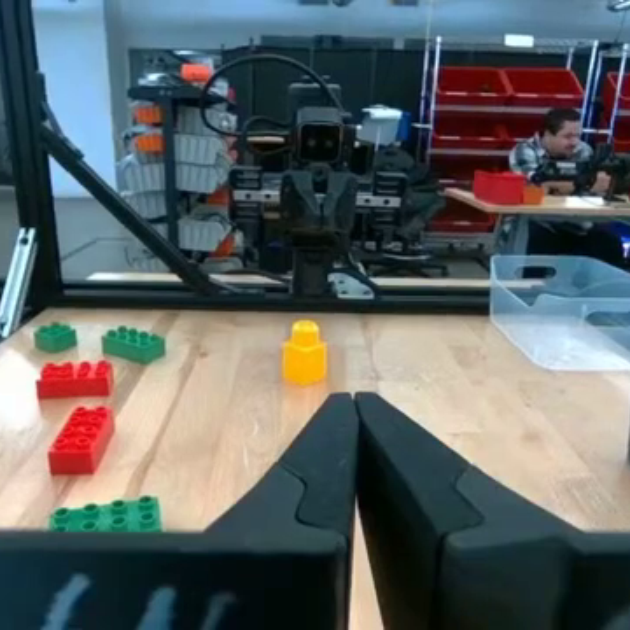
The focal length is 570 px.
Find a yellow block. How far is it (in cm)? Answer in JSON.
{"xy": [305, 350], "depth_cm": 54.3}
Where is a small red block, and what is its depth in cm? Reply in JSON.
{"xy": [79, 443], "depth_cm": 40.8}
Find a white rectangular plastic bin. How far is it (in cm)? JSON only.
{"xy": [578, 312], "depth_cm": 57.6}
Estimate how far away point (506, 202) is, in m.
2.27
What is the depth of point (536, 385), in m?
0.56
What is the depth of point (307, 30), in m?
4.00
